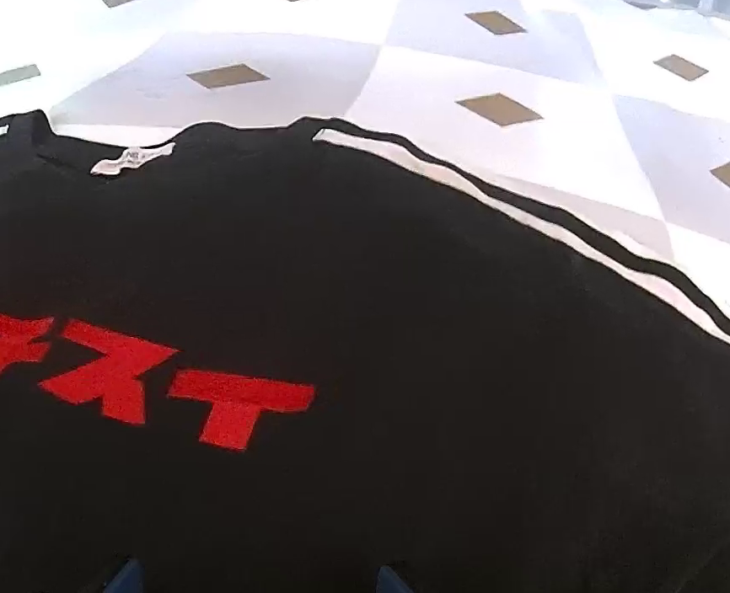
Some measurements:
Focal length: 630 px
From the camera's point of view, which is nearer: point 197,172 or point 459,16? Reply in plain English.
Point 197,172 is nearer.

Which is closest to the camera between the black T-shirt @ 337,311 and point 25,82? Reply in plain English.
The black T-shirt @ 337,311 is closer to the camera.

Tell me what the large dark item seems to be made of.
It seems to be made of soft fabric.

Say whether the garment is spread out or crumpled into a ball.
Spread out

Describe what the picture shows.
A black top with red lettering and a white stripe along the shoulder lies on a pale checked surface with brown diamond shapes, with two blue tips at the bottom edge.

